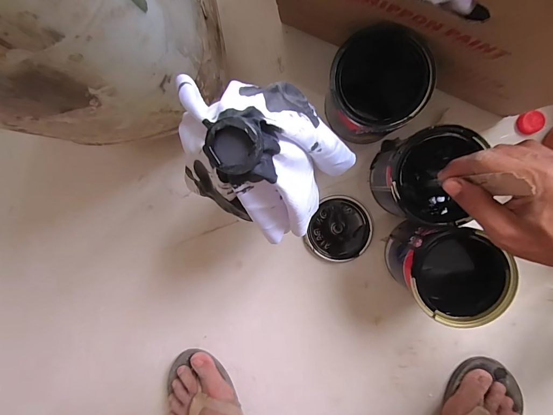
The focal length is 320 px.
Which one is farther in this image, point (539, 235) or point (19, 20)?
point (539, 235)

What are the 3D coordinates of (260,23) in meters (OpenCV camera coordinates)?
(-0.024, -0.267, 0.469)

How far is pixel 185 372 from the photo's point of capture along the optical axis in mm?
496

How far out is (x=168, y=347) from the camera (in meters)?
0.533

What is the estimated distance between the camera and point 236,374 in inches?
20.32

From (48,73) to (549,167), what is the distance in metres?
0.350

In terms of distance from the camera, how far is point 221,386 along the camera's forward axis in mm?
489

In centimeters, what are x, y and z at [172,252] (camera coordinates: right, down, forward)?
(-16.9, 7.3, 52.7)

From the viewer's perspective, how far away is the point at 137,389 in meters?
0.559

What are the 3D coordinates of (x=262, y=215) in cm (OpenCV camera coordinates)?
(-1.1, 0.6, 23.9)

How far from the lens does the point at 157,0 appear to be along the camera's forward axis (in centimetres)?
22.4

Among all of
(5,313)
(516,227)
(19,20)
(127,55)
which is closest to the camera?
(19,20)

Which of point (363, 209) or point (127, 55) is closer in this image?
point (127, 55)

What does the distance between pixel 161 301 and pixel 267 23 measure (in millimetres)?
467

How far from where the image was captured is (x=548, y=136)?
43.3 cm

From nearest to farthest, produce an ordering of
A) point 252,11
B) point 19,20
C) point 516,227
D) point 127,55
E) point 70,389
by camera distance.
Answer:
point 19,20, point 127,55, point 516,227, point 252,11, point 70,389

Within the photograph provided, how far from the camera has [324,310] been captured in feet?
1.612

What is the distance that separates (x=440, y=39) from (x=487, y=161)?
0.151 metres

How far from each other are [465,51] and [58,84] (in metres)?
0.366

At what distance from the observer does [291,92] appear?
9.88 inches

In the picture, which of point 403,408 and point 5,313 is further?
point 5,313

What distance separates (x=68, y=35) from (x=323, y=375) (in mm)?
512

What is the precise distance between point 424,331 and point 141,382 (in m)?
0.474
